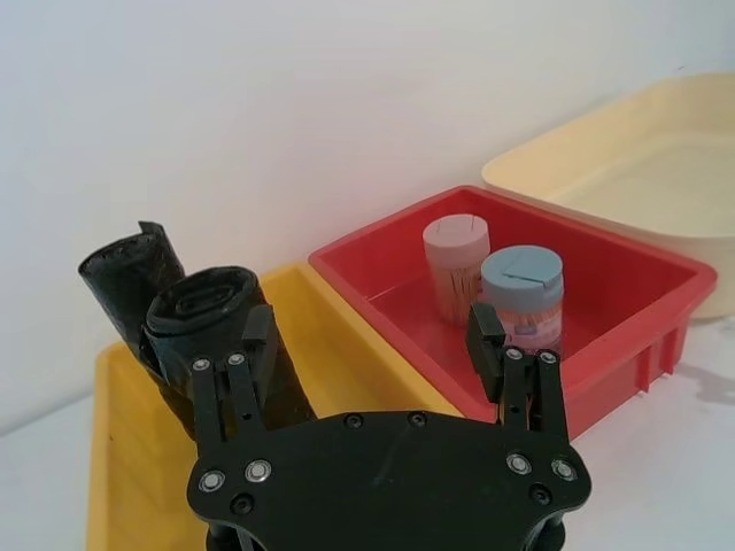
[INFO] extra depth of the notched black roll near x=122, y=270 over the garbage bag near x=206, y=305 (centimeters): 5
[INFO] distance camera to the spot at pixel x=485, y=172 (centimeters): 44
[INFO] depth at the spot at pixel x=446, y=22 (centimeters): 46
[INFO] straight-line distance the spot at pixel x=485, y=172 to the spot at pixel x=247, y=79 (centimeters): 24
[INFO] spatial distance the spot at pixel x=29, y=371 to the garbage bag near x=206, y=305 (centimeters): 33
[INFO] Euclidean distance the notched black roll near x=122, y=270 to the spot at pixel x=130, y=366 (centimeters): 15
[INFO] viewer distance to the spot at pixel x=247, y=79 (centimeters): 39
